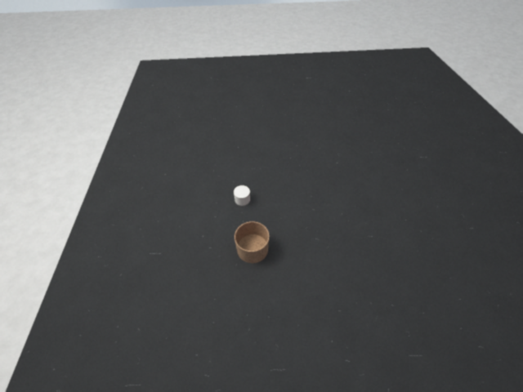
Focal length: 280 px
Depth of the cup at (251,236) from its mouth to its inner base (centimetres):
4
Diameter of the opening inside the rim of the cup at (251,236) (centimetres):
6
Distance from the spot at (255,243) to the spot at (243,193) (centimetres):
11
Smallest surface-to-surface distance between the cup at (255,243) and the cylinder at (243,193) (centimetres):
8
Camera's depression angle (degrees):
51
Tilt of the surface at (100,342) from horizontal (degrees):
0
